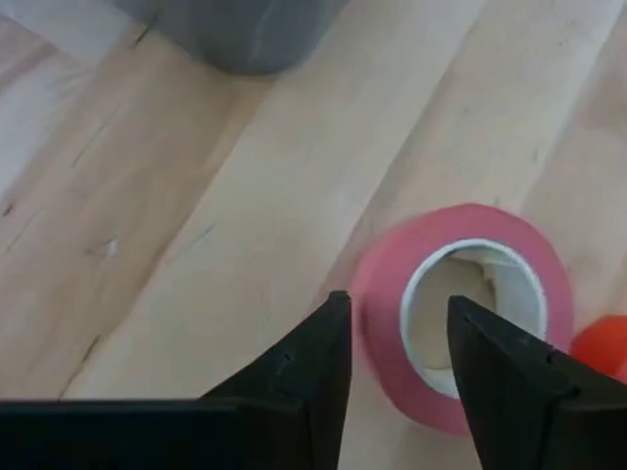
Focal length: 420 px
Depth-wise, along the approach, the pink-red tape roll located at (389, 303) lies in front of the fingers by 0.9 centimeters.
